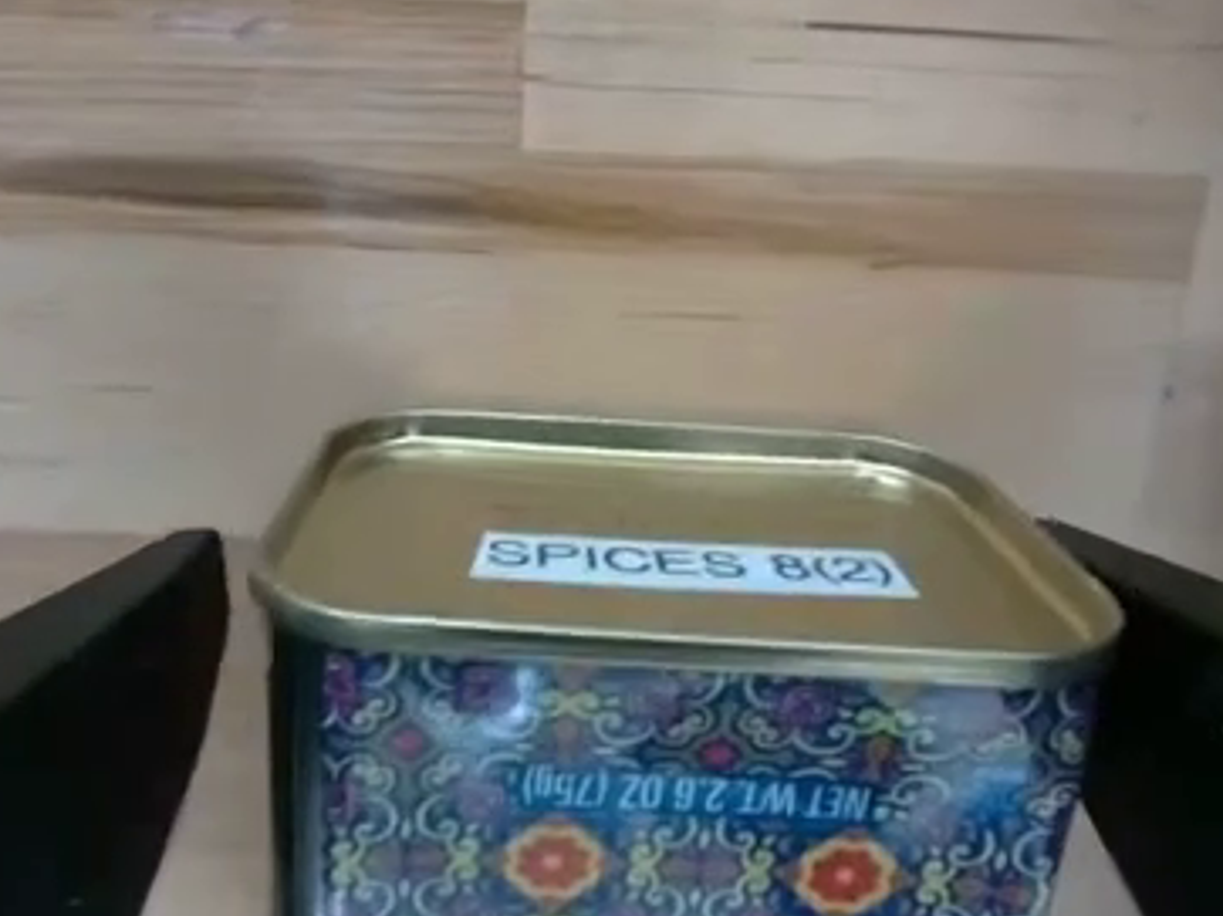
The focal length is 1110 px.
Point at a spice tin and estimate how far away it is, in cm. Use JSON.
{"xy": [690, 657], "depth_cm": 7.8}
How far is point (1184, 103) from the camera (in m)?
0.111
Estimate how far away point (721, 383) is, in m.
0.120
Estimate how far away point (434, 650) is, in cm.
7.8
